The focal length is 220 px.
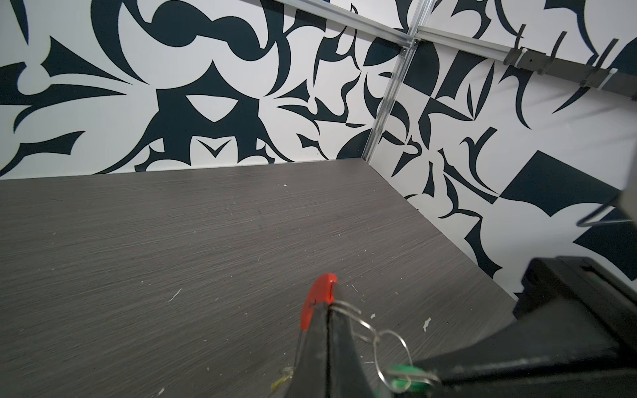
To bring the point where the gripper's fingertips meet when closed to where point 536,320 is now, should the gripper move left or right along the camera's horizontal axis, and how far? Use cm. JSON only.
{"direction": "right", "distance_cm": 8.5}

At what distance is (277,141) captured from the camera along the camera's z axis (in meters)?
0.722

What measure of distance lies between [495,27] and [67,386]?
99.8 centimetres

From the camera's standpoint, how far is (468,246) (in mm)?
687

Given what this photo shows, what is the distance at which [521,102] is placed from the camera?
21.65 inches

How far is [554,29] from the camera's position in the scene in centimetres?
49.0

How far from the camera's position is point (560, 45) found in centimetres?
48.4

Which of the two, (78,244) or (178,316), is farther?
(78,244)

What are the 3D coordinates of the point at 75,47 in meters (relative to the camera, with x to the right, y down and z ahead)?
(-0.455, -0.239, 0.401)

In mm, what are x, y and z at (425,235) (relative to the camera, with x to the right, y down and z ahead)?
(288, 122, 646)

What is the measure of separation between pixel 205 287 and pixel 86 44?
1.525ft

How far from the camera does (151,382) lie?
0.272 meters

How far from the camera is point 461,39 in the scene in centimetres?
62.6

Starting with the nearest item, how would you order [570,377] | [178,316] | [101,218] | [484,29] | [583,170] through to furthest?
1. [570,377]
2. [178,316]
3. [101,218]
4. [583,170]
5. [484,29]

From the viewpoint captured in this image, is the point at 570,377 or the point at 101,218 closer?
the point at 570,377

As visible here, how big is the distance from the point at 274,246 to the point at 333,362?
1.409 feet

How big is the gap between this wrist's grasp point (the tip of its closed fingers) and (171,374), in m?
0.319

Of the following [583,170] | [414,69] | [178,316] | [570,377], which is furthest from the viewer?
[414,69]

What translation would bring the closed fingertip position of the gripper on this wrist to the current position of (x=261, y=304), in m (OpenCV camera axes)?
(-0.109, 0.129, 0.282)

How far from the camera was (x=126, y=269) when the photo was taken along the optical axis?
361 mm

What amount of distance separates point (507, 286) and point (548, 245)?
0.149m

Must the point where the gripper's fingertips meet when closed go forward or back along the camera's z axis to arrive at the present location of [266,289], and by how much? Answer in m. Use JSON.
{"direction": "forward", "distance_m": 0.303}

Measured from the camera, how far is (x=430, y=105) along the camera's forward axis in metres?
0.742

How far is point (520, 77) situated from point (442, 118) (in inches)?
8.03

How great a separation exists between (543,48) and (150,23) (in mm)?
842

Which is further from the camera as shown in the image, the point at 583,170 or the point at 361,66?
the point at 361,66

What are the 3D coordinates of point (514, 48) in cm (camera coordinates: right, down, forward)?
(44.8, -31.7, 53.1)
